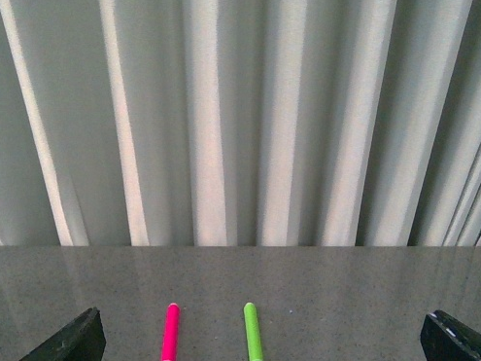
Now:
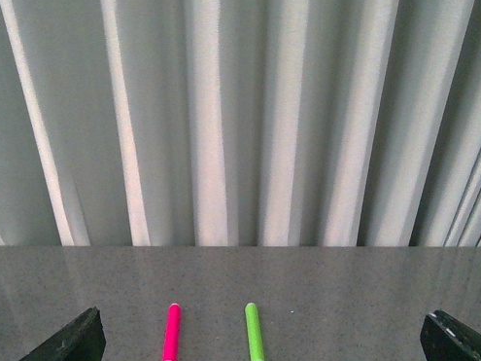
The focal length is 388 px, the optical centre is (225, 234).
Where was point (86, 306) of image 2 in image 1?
[86, 305]
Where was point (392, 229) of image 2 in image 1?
[390, 228]
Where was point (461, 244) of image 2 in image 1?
[459, 244]
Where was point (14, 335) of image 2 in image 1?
[12, 335]
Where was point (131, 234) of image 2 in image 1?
[130, 233]
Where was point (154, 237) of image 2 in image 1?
[152, 237]
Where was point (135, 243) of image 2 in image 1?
[134, 243]
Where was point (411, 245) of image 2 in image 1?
[410, 245]
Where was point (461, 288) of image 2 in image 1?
[459, 288]
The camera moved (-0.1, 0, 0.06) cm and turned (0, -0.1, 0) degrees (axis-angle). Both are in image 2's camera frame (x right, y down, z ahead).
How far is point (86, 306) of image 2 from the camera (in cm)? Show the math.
In image 1: (86, 305)
Lens distortion: small
Without the rotation = (86, 305) rotated by (0, 0.1, 0) degrees = (87, 305)
Shift in x = 87 - 86 = 1 px, too small to triangulate
Depth ≈ 53.1 cm
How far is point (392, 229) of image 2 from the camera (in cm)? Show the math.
In image 1: (390, 228)
Lens distortion: small
Without the rotation = (390, 228) rotated by (0, 0.1, 0) degrees = (391, 228)
Shift in x = 391 - 392 = -1 px, too small to triangulate
Depth ≈ 65.2 cm
